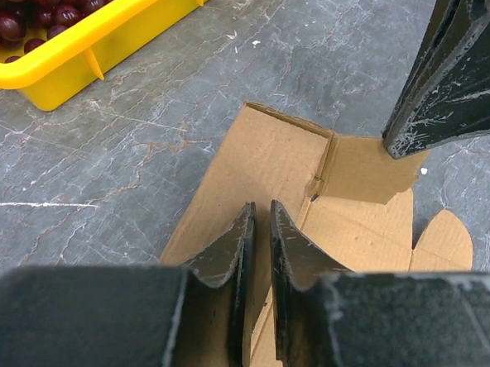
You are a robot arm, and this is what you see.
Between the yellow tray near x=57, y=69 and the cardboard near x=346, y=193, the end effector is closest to the cardboard.
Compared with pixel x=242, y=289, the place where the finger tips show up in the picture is higher.
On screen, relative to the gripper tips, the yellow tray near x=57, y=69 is higher.
